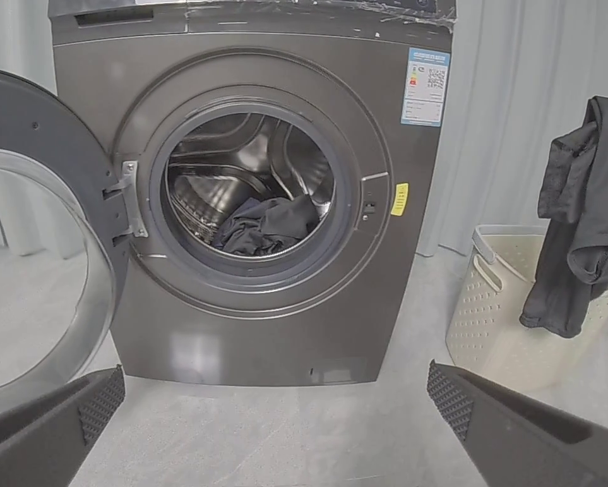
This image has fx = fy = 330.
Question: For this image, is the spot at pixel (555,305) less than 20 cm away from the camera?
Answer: No

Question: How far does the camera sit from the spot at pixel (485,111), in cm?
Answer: 105.9 cm

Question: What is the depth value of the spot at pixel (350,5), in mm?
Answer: 361 mm

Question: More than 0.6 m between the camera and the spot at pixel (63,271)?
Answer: Yes

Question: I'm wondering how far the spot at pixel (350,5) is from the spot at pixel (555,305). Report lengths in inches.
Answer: 20.8 in

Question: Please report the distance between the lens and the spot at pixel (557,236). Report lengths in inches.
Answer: 16.9 in

